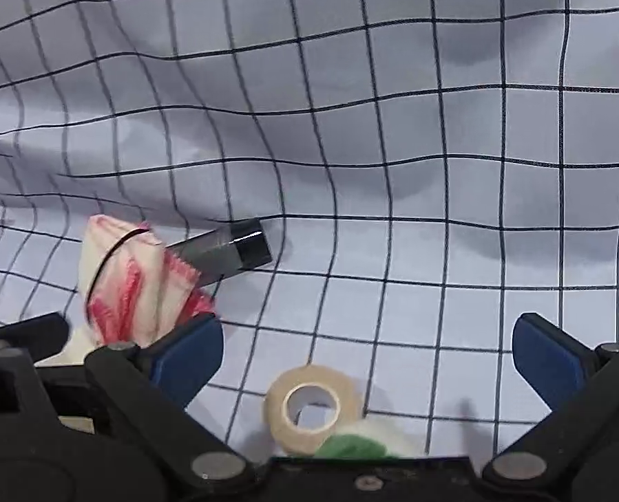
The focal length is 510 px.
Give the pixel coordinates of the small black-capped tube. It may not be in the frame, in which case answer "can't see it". (228, 249)
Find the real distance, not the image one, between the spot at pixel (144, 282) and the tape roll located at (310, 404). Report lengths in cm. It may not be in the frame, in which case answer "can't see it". 10.7
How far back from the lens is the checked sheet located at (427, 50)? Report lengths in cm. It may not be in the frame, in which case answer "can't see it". 23.9
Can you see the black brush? no
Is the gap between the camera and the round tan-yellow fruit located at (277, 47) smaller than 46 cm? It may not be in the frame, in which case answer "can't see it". can't see it
